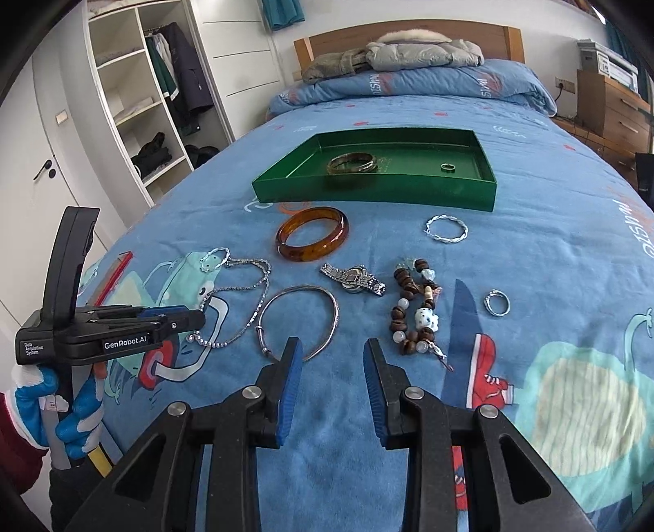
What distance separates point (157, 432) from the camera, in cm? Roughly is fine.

5 centimetres.

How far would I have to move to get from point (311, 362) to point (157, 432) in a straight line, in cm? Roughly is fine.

It's about 12 centimetres.

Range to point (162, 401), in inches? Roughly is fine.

Around 6 inches.

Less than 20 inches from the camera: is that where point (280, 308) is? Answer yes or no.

yes

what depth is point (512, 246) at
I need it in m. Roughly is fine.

Close to 0.18 metres.

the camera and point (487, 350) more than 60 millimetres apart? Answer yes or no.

yes

